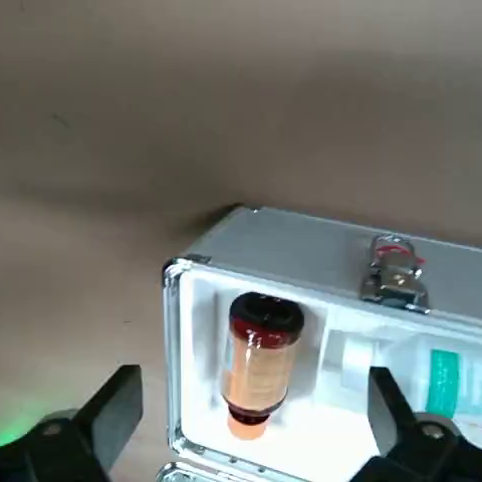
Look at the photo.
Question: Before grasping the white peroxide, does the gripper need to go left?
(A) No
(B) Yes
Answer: (A) No

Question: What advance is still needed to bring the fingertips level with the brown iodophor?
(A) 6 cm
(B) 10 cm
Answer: (A) 6 cm

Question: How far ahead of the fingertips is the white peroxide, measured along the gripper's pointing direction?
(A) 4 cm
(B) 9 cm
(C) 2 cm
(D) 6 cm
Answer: (A) 4 cm

